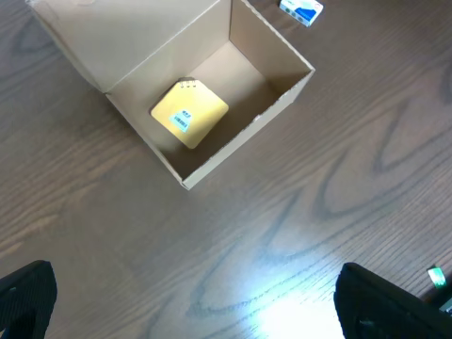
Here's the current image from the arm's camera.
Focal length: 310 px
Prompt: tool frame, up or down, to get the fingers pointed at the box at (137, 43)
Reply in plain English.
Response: In the gripper's own frame, the vertical direction toward the box at (137, 43) is up.

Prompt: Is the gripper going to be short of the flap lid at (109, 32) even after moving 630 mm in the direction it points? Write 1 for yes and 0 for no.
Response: 0

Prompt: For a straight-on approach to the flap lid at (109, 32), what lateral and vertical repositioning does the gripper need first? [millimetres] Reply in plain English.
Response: Move 98 mm left and 59 mm up.

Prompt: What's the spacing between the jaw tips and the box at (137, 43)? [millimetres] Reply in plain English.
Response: The fingertips are 318 mm from the box at (137, 43).

